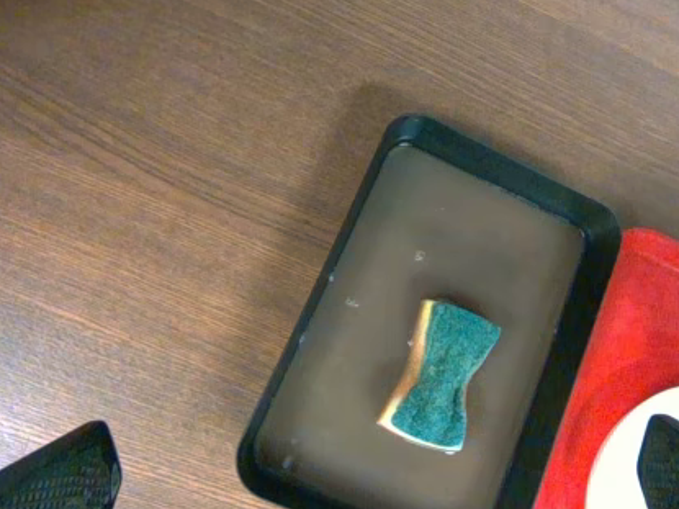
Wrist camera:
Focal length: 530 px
To tow the sponge closer to the centre of the photo, which side of it should the rope be tied to, left or right?
A) right
B) left
B

If you push the sponge sideways from its right side, as seen from the camera, does it move toward the gripper or away from the gripper?
A) toward the gripper
B) away from the gripper
A

